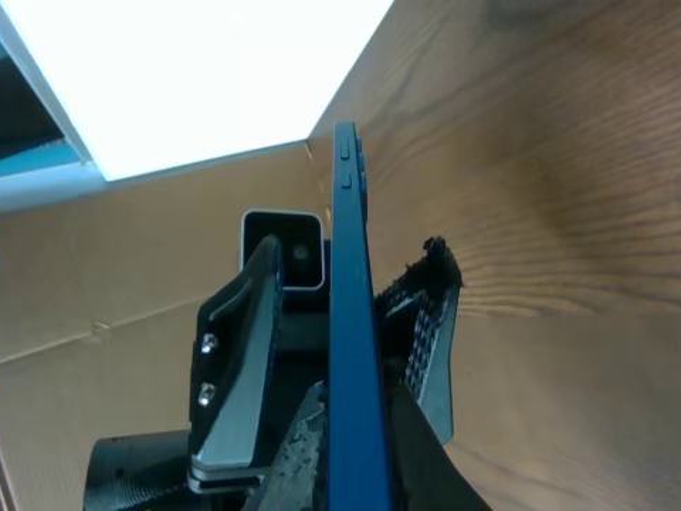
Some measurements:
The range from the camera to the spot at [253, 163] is 80.3 cm.
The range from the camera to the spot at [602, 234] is 33.4 cm.
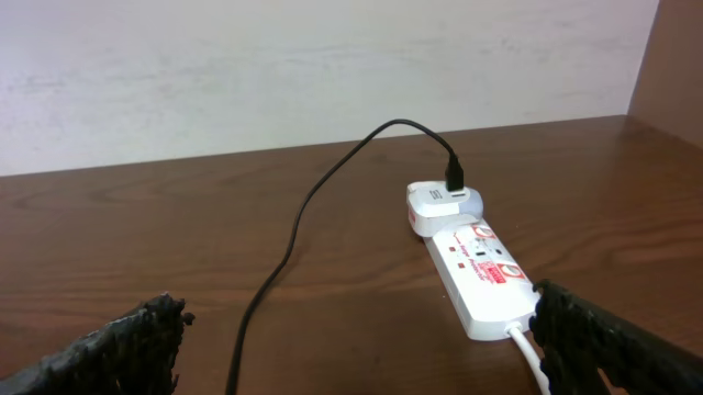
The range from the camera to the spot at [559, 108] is 63.3 cm.
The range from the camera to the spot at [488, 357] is 25.9 cm.
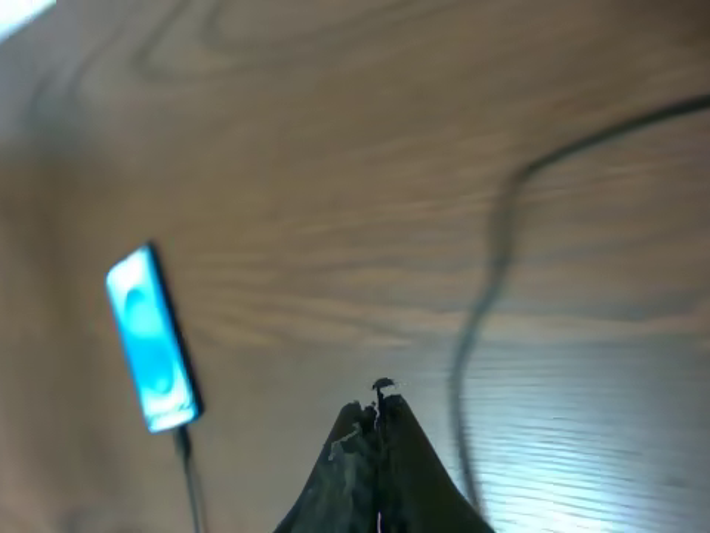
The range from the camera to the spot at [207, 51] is 37.8 cm.
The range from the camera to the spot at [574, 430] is 25.5 cm.
